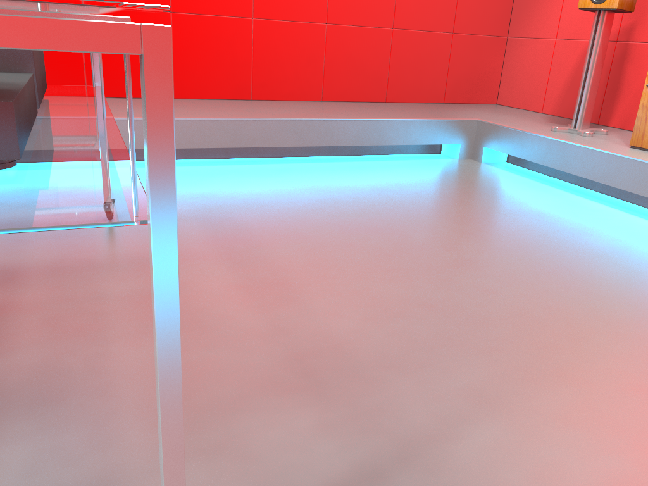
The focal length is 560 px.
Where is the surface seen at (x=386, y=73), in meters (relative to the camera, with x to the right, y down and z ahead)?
(0.44, -1.21, 3.99)

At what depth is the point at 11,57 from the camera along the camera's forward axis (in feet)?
3.67

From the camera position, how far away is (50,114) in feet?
3.95

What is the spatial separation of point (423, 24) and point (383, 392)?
11.2 feet

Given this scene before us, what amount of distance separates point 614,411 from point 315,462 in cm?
63

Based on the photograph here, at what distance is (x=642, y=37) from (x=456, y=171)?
4.42 feet

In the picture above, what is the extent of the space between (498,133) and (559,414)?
2.46m

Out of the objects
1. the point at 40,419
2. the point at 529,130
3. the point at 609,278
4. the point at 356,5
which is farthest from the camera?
the point at 356,5

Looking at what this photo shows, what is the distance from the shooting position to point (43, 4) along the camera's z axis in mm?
493

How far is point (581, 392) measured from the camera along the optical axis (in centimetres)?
119

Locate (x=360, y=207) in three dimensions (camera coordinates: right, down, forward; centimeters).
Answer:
(15, -15, 239)

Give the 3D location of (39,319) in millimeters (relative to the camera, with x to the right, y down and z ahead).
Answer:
(-679, 182, 1340)

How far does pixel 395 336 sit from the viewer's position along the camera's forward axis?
53.8 inches

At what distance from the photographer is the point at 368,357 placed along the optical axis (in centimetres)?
127

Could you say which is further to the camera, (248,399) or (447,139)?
(447,139)

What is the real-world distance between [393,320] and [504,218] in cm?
113

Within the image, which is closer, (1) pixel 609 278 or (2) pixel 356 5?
(1) pixel 609 278

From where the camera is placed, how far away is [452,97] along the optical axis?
4.26 metres

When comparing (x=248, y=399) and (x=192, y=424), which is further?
(x=248, y=399)

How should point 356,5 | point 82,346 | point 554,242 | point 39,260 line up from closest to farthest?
1. point 82,346
2. point 39,260
3. point 554,242
4. point 356,5

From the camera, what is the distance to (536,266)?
186 cm

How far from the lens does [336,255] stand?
184 cm

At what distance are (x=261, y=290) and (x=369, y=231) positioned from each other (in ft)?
2.18
